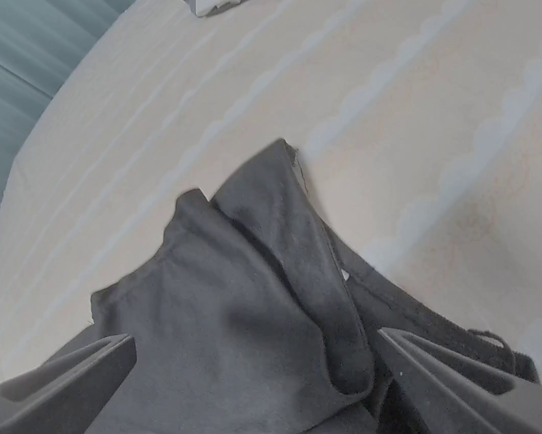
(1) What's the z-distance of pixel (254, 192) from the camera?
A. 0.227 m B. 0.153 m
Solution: B. 0.153 m
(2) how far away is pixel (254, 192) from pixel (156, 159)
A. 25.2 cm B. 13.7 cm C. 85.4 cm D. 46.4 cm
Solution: B. 13.7 cm
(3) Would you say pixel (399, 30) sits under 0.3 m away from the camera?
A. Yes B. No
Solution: A. Yes
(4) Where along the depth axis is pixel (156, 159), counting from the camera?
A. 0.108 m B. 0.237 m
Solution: B. 0.237 m
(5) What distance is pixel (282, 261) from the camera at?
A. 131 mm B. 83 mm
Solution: A. 131 mm
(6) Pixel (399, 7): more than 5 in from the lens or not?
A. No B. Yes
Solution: B. Yes
